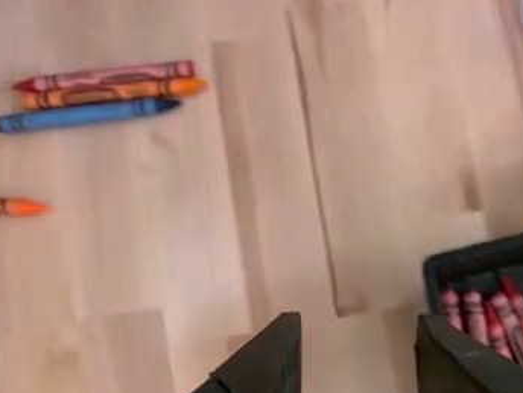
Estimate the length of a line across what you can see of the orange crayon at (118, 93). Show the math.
Actual span ≈ 9.1 cm
Edges: (23, 102), (205, 85)
Span in the image = √((205 − 23)² + (102 − 85)²) = 183 px
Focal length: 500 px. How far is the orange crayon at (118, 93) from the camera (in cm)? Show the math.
Distance from the camera = focal length × actual span / span in the image = 500 × 9.1 / 183 = 24.9 cm
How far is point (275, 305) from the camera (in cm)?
25.6
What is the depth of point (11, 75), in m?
0.254
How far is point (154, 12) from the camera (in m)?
0.262
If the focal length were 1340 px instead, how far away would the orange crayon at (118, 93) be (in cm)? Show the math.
Distance from the camera = focal length × actual span / span in the image = 1340 × 9.1 / 183 = 66.6 cm
